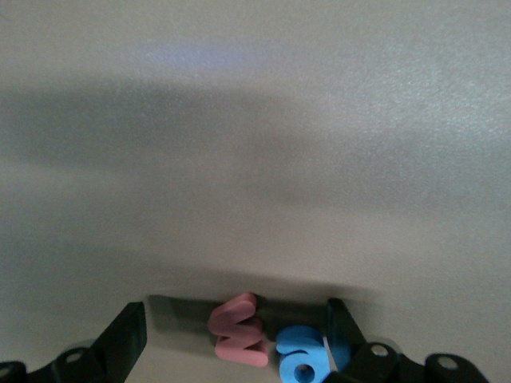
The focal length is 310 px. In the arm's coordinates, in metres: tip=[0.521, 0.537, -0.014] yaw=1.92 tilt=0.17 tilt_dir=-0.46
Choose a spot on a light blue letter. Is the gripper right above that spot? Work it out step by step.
Light blue letter: pixel (303, 363)
Where the gripper would land: (236, 305)
Error right in the image ≈ 0.035 m
Error up in the image ≈ -0.015 m
Image right, in the arm's axes = (cos(yaw), sin(yaw)) = (cos(1.92), sin(1.92)) = (-0.342, 0.940)
Image up, in the arm's axes = (-sin(yaw), cos(yaw)) = (-0.940, -0.342)
Move = error right × image right + error up × image up = 0.035 × (-0.342, 0.940) + (-0.015) × (-0.940, -0.342) = (0.002, 0.038) m
New position = tip + move = (0.521, 0.537) + (0.002, 0.038) = (0.523, 0.575) m
Distance to move = √(0.002² + 0.038²) = 0.038 m
Lined up (within 0.02 m)? 0.038 ≥ 0.02, so no
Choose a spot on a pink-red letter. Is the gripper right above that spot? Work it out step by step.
Pink-red letter: pixel (239, 338)
Where the gripper would land: (236, 305)
Error right in the image ≈ 0.005 m
Error up in the image ≈ -0.004 m
Image right, in the arm's axes = (cos(yaw), sin(yaw)) = (cos(1.92), sin(1.92)) = (-0.342, 0.940)
Image up, in the arm's axes = (-sin(yaw), cos(yaw)) = (-0.940, -0.342)
Move = error right × image right + error up × image up = 0.005 × (-0.342, 0.940) + (-0.004) × (-0.940, -0.342) = (0.002, 0.006) m
New position = tip + move = (0.521, 0.537) + (0.002, 0.006) = (0.523, 0.543) m
Distance to move = √(0.002² + 0.006²) = 0.006 m
Lined up (within 0.02 m)? 0.006 < 0.02, so yes
